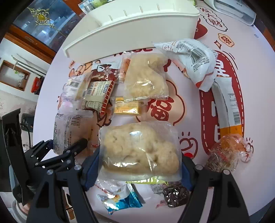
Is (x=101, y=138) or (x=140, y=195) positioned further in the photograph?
(x=140, y=195)

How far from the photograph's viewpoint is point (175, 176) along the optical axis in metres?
0.082

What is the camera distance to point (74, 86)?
0.180 metres

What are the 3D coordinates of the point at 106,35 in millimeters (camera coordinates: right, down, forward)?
(-59, -156, 147)

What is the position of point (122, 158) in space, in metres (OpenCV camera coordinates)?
(-0.014, 0.037, 0.092)

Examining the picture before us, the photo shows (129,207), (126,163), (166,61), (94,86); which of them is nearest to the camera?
(126,163)

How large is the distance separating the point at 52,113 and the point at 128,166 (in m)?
0.324

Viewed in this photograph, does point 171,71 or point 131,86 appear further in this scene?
point 171,71

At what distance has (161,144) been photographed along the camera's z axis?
9.5cm

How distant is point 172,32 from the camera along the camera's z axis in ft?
0.431

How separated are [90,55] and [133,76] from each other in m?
0.154

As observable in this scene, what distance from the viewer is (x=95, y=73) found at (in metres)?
0.198

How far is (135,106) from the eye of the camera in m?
0.156

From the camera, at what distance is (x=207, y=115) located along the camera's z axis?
138mm

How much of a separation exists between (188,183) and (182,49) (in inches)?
6.00

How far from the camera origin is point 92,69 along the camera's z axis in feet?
0.684

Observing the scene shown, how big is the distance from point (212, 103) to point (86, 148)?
0.769ft
